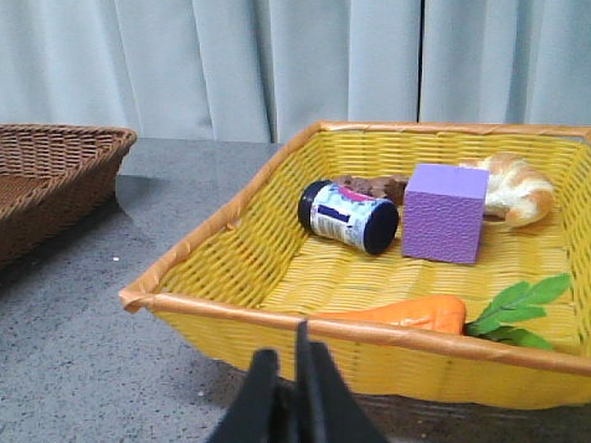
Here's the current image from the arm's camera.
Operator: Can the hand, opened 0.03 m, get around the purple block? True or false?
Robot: false
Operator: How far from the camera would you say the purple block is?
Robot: approximately 0.470 m
